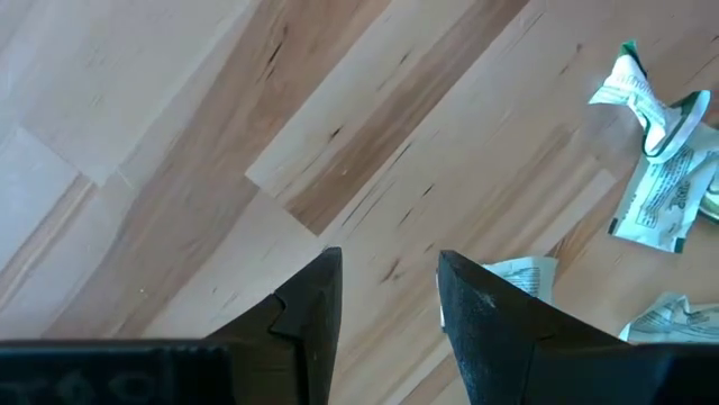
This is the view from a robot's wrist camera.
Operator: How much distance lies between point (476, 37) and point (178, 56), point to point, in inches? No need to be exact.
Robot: 5 inches
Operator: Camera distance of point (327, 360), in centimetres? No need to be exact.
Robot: 8 centimetres
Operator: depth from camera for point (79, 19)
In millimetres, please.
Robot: 151 millimetres
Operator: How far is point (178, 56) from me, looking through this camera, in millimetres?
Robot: 154 millimetres
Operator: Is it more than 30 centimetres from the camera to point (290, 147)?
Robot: no
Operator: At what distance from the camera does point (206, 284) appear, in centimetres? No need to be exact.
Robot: 17 centimetres
